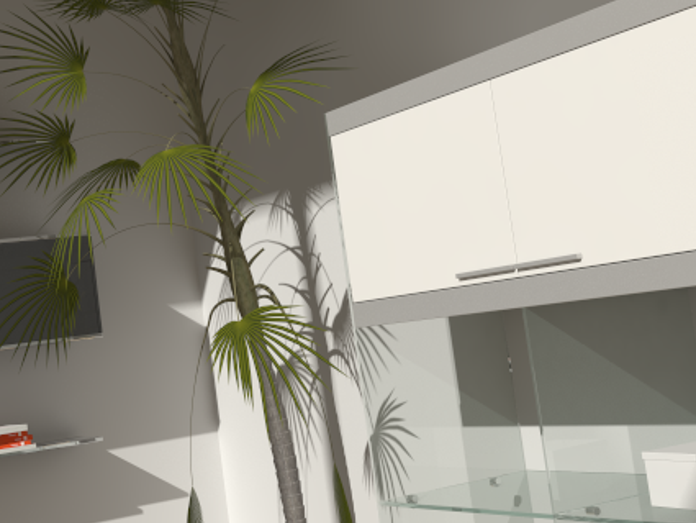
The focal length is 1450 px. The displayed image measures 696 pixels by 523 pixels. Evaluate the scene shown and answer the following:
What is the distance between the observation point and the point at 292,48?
161 inches

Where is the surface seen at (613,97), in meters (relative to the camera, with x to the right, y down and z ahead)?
(0.44, -0.27, 2.38)

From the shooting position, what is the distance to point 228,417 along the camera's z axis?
4670 mm

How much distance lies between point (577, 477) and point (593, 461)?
1.9 inches

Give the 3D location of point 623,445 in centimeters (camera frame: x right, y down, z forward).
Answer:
(51, 34, 273)

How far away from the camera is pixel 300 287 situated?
4.18 meters

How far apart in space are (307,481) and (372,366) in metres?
1.17

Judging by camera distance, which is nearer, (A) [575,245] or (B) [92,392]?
(A) [575,245]

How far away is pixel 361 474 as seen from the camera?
13.1 ft

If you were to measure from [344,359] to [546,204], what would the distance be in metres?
1.53

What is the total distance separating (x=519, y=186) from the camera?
2.62m

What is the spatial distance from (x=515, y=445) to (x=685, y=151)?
48.9 inches

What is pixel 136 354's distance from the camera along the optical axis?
463 centimetres

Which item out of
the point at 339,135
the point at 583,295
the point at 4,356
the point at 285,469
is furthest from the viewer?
the point at 4,356

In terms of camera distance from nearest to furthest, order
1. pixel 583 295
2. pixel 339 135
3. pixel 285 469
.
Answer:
pixel 583 295 → pixel 339 135 → pixel 285 469

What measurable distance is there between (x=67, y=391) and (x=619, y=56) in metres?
2.62

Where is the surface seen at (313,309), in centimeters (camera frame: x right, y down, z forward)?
(-10, 13, 413)

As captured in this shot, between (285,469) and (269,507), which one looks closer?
(285,469)

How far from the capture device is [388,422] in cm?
318

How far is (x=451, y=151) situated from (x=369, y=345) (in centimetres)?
57

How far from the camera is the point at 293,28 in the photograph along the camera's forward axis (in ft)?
13.4

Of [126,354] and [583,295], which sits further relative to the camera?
[126,354]

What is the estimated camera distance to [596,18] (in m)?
2.40
